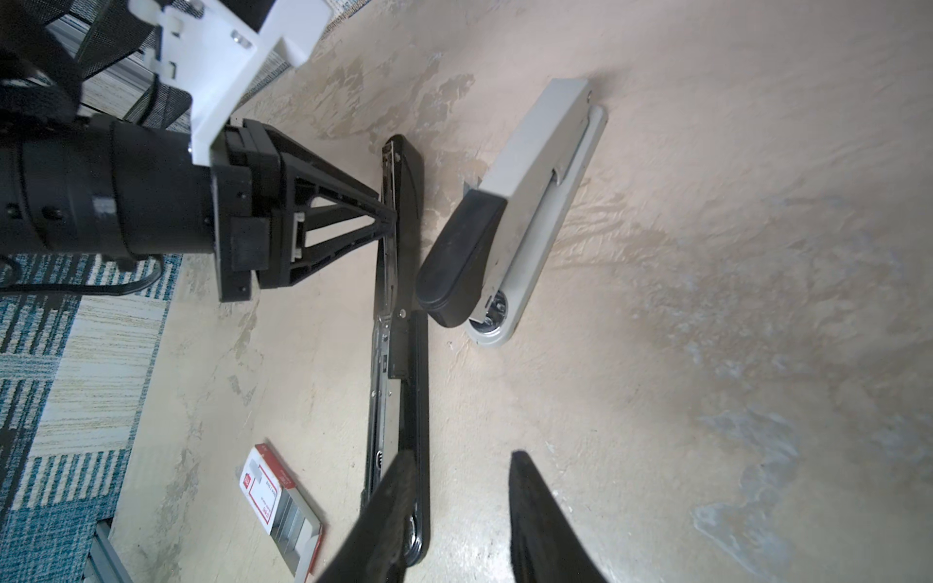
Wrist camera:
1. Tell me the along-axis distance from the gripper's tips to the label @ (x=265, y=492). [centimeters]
Approx. 12 cm.
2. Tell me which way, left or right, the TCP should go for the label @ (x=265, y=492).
Pretty sure it's left.
